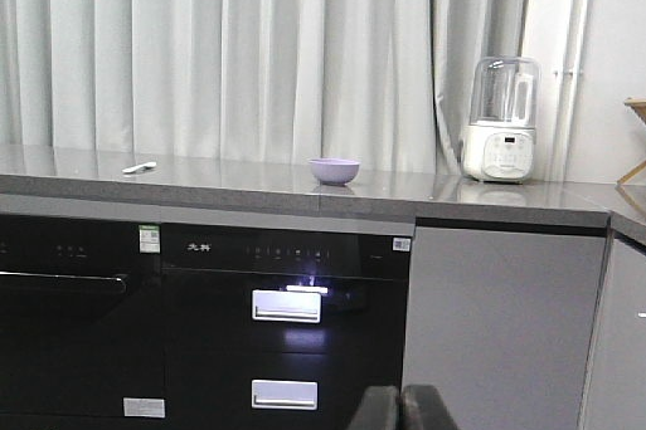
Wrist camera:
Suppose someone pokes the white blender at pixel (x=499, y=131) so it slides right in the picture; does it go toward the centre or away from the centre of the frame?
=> Away from the centre
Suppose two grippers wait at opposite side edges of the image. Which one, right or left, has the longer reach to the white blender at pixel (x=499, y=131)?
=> Left
